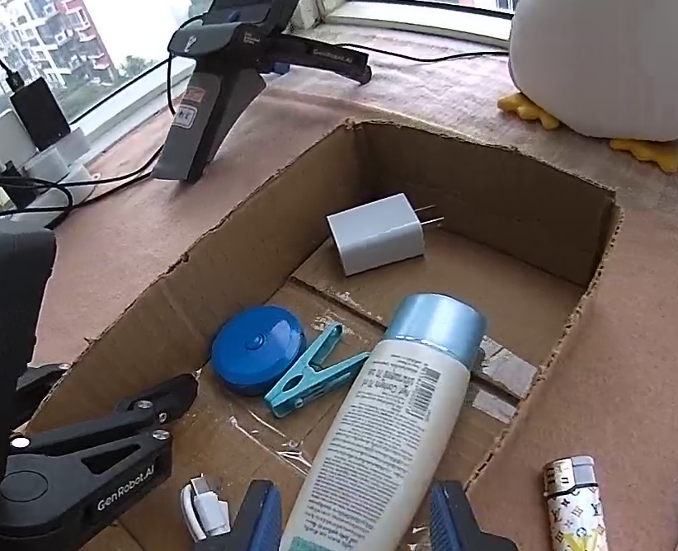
[request] I wonder if the spot at (557, 414) is further away from the camera than the spot at (304, 138).
[reply] No
[request] What depth does the camera see the spot at (45, 473) at (inches)? Just the number.
[reply] 5.6
[request] Tell me how far into the scene the spot at (623, 40) sits, measured from the camera. Measure in inches. Just the number.
[reply] 11.1
[request] Guess how far the spot at (284, 459) is from the lens. Measure in inches. Just the number.
[reply] 8.7
[request] How far is the spot at (457, 327) from me, looking through this camera (inches)? Just the number.
[reply] 8.5
[request] Less than 50 inches between the lens and the spot at (364, 13)?
[reply] Yes
[request] How distant is the spot at (284, 459) from the spot at (45, 473) (inches)? Just the number.
[reply] 4.4
